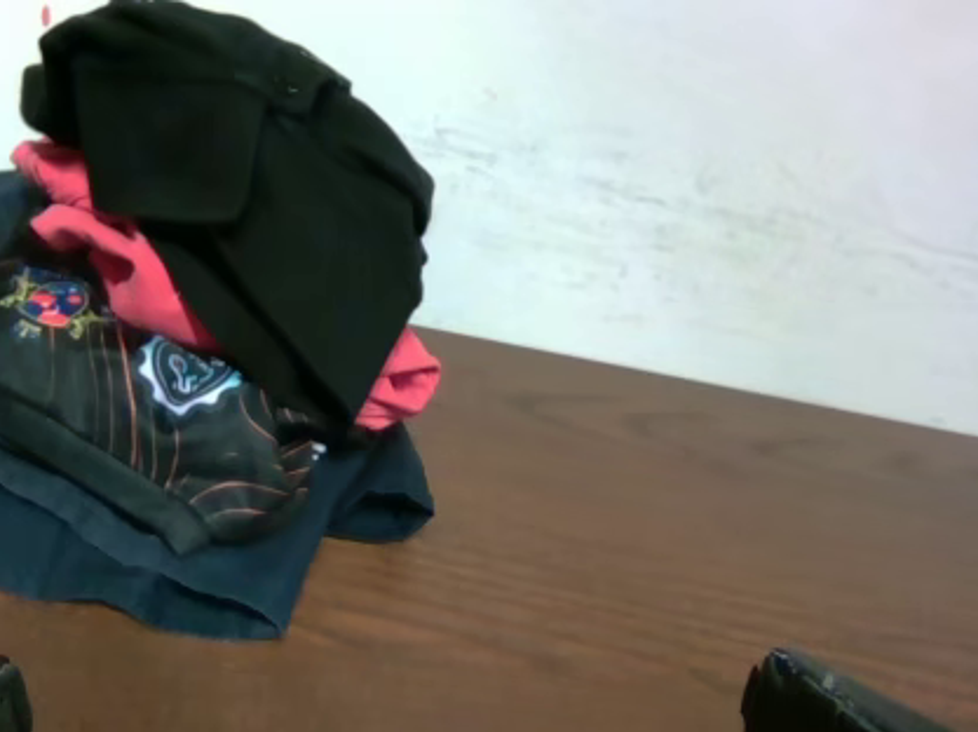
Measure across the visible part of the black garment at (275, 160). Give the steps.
Actual size ≈ 11.0 cm
Opposite edges: (164, 259), (351, 95)
Apparent size = √((351 - 164)² + (259 - 95)²) = 249 px
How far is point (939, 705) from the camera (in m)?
0.380
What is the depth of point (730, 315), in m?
0.632
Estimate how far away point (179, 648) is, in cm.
30.4
